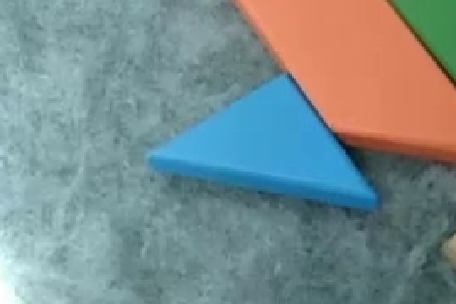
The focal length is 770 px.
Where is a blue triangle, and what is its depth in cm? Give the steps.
Position in the image: (267, 149)
Endpoints: (261, 192), (283, 75)
Apparent span = √((283 − 261)² + (192 − 75)²) = 119 px
True span ≈ 2.2 cm
Depth = focal length × true span ÷ apparent span = 770 × 2.2 ÷ 119 = 14.2 cm
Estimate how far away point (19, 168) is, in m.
0.148
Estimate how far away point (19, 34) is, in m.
0.155
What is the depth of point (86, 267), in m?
0.143
